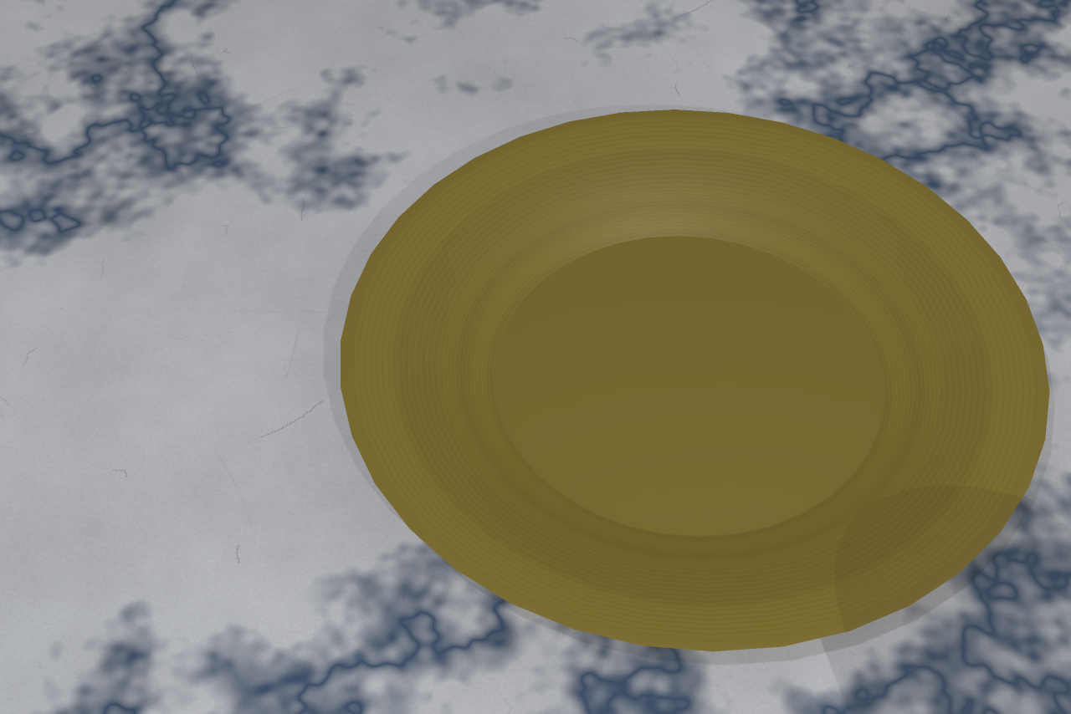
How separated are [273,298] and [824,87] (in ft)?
0.597

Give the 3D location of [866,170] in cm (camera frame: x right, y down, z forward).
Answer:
(9.2, -5.2, 45.0)

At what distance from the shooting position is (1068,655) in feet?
1.210

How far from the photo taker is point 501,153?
17.84 inches

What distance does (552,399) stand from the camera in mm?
412

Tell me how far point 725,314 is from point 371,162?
0.117 meters

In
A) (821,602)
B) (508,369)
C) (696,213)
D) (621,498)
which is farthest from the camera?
(696,213)

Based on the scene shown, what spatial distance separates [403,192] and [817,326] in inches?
4.94

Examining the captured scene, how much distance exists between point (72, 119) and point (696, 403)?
0.213m

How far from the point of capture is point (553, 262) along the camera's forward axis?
1.450 feet

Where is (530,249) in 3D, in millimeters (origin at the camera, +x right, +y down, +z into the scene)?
(-1, -29, 441)

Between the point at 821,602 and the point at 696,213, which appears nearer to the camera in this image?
the point at 821,602

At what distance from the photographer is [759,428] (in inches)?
15.99

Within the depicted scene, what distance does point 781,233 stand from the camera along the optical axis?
446 mm

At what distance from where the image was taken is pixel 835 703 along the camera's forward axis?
1.185 ft

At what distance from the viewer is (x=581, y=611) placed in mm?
358

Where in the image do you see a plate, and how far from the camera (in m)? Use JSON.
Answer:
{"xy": [694, 379], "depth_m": 0.416}

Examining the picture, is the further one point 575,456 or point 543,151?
point 543,151
